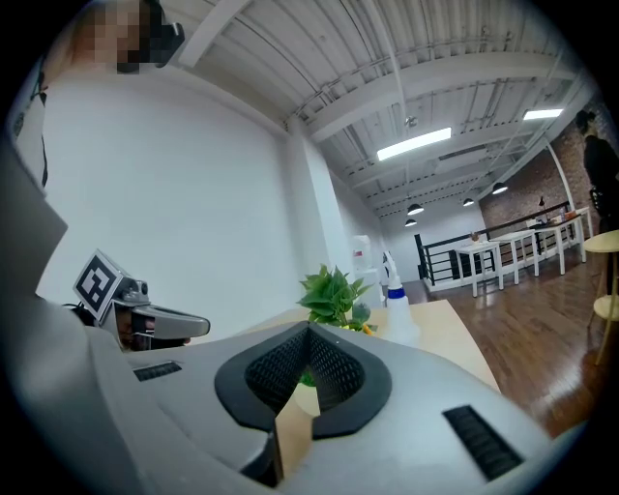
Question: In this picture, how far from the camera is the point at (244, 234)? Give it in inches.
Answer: I'd say 36.9 inches.

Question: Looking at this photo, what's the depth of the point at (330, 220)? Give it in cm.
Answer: Estimated at 149.4 centimeters.

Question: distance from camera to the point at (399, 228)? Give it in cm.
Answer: Approximately 428.5 centimeters.

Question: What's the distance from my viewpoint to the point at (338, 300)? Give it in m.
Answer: It's roughly 0.360 meters from the lens.

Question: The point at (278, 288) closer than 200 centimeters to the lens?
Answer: Yes.

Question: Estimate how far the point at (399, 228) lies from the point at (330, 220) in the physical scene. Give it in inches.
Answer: I get 153.1 inches.

